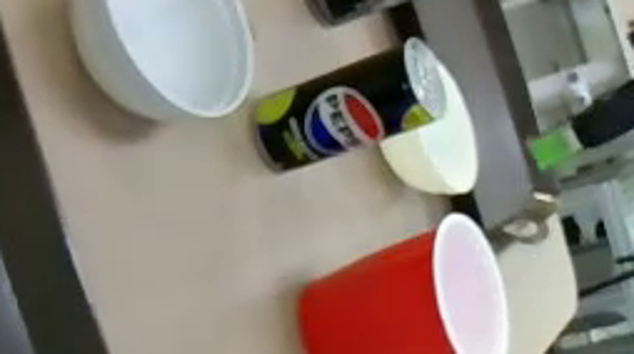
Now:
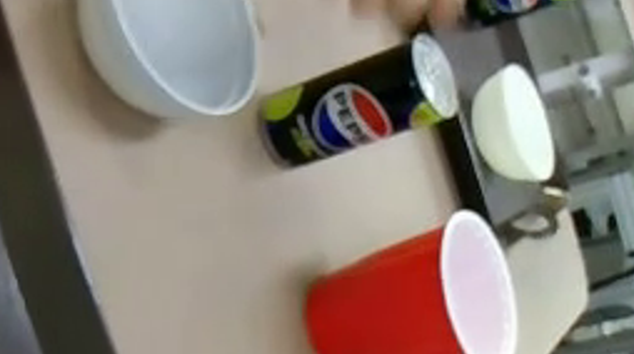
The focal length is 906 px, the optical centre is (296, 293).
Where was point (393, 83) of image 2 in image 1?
[385, 86]
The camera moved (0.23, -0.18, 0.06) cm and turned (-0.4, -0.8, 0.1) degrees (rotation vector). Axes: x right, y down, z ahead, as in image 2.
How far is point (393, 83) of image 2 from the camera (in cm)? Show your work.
In image 1: (385, 86)
Lens distortion: small
Without the rotation = (385, 86) rotated by (0.4, 0.8, -0.1) degrees = (398, 79)
Parallax in x = 398 − 393 = 5 px, too small to triangulate
Estimated depth ≈ 51.1 cm
